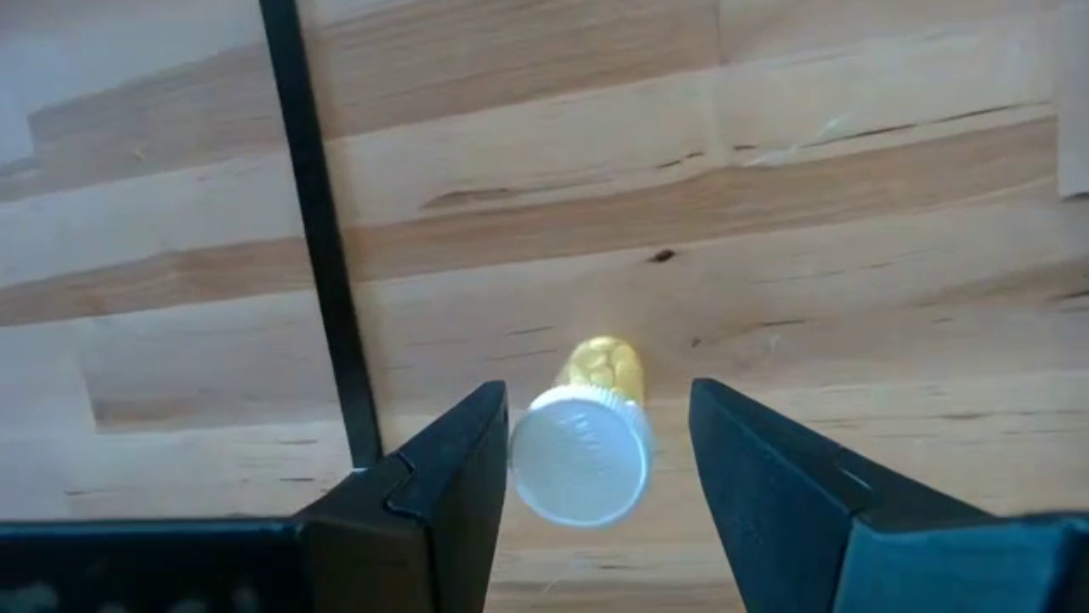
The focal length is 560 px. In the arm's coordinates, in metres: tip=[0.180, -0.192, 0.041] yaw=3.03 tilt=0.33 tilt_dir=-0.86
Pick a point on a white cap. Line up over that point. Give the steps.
White cap: at (584, 436)
Going straight down, the gripper lands at: (607, 402)
Offset right in the image ≈ -0.004 m
Offset up in the image ≈ -0.004 m
Image right, in the arm's axes = (cos(yaw), sin(yaw)) = (cos(3.03), sin(3.03)) = (-0.994, 0.111)
Image up, in the arm's axes = (-sin(yaw), cos(yaw)) = (-0.111, -0.994)
Move = offset right × image right + offset up × image up = -0.004 × (-0.994, 0.111) + (-0.004) × (-0.111, -0.994) = (0.004, 0.004) m
New position = tip + move = (0.180, -0.192) + (0.004, 0.004) = (0.184, -0.188) m
Distance to move = √(0.004² + 0.004²) = 0.006 m
Lined up before moving (within 0.02 m)? 0.006 < 0.02, so yes
